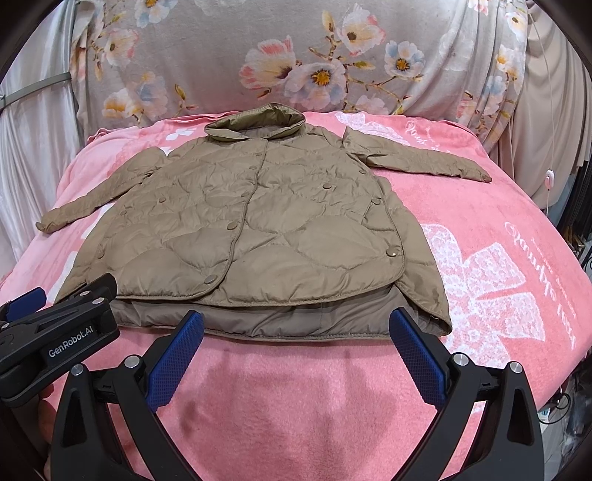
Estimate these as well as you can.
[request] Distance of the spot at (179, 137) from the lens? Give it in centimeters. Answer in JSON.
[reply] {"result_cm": 60.9}
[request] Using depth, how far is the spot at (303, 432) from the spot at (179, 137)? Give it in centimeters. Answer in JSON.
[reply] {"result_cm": 78.8}
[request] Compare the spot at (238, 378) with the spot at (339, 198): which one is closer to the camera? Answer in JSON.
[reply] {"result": "spot at (238, 378)"}
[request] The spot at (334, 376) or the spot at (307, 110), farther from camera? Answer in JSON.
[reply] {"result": "spot at (307, 110)"}
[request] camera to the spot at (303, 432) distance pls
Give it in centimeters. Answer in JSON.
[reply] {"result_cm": 13.5}
